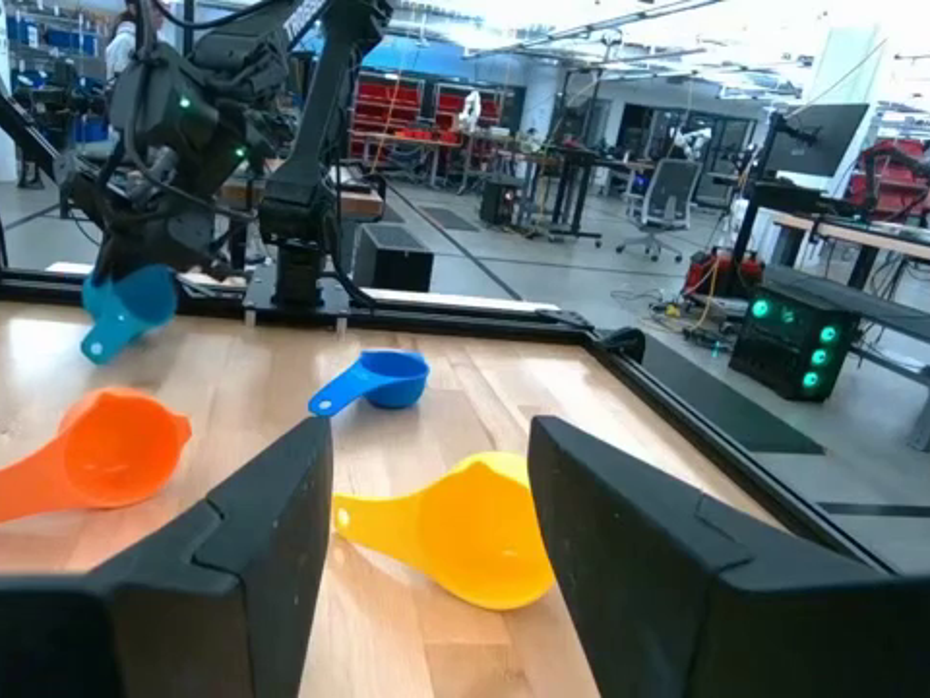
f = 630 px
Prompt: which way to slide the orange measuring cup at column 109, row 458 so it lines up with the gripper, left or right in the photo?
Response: right

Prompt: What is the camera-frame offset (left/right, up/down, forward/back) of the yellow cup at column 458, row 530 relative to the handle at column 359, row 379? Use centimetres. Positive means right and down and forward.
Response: [6.0, 7.5, -19.4]

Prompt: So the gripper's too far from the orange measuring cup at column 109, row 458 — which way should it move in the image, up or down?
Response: down

